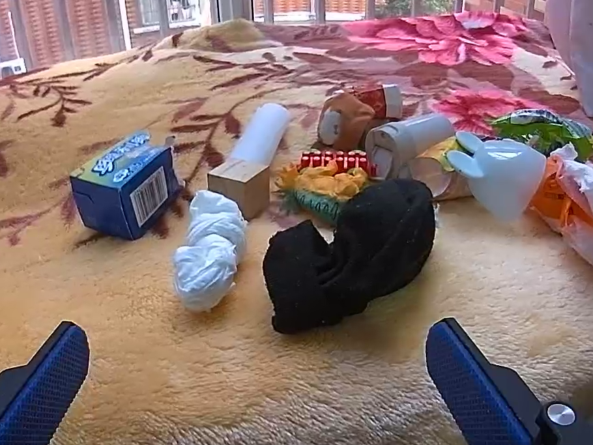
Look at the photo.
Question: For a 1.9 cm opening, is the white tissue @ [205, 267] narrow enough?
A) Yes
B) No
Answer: B) No

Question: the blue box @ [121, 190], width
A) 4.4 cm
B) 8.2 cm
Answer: B) 8.2 cm

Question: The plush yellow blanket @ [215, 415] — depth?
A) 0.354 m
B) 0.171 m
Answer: B) 0.171 m

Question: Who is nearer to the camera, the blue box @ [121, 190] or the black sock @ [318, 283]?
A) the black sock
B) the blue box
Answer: A) the black sock

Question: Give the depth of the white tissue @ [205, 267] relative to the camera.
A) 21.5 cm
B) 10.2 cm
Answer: A) 21.5 cm

